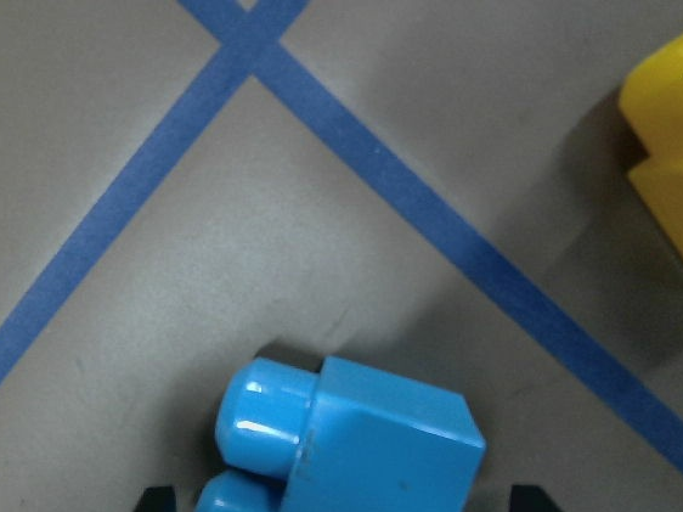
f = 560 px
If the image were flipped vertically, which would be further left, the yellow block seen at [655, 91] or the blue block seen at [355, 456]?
the blue block
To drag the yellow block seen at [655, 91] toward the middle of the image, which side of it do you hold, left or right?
left
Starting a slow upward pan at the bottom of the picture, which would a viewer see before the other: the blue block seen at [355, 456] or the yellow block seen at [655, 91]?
the blue block
